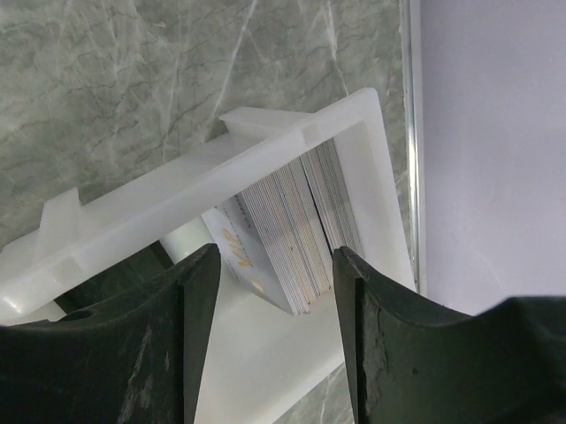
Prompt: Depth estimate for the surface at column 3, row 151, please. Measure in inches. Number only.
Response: 5.7

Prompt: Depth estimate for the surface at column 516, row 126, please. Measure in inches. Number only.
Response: 9.9

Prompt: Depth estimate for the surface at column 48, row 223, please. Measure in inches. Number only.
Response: 5.2

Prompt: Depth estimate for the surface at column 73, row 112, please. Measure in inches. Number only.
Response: 6.0

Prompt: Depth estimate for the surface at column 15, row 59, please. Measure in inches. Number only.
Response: 5.4

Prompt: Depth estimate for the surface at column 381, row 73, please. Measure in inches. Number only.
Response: 9.3

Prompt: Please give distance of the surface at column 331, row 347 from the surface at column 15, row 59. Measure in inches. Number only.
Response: 7.4

